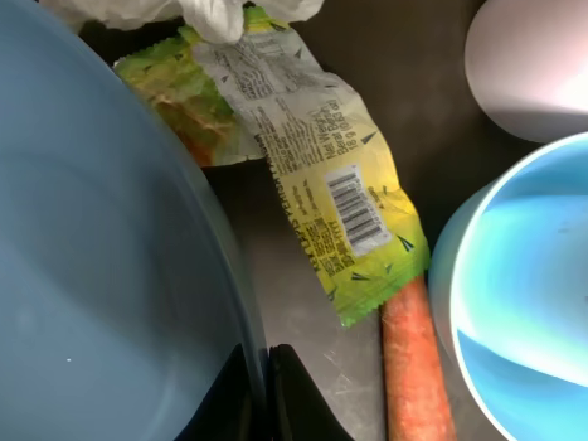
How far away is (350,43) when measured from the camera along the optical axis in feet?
0.609

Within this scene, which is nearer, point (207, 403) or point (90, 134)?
point (207, 403)

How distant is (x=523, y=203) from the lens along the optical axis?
0.566 feet

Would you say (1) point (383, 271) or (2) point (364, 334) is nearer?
(1) point (383, 271)

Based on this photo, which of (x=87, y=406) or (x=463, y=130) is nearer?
(x=87, y=406)

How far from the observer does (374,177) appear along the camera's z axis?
16.2cm

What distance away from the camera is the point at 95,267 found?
0.123 m

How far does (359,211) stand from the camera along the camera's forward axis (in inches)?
6.12

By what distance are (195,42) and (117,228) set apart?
0.266 feet

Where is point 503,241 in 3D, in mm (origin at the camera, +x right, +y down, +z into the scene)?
(80, 8, 165)

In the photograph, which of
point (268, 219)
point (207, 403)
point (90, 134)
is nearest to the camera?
point (207, 403)

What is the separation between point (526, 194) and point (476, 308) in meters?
0.052

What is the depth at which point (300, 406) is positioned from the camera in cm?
6.5

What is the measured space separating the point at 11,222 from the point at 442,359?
0.179 metres

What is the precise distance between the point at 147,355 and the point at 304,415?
80 mm

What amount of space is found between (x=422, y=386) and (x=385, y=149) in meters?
0.095

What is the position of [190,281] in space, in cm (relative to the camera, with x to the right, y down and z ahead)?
(-3.0, 1.7, 11.4)

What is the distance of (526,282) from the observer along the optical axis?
0.494ft

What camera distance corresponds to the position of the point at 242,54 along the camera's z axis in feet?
0.516

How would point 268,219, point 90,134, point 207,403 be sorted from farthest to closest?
point 268,219 > point 90,134 > point 207,403

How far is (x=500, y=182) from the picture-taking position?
143mm

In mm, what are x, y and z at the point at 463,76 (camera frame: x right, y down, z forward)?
(76, -65, 191)

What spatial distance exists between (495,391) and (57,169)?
18.1 cm
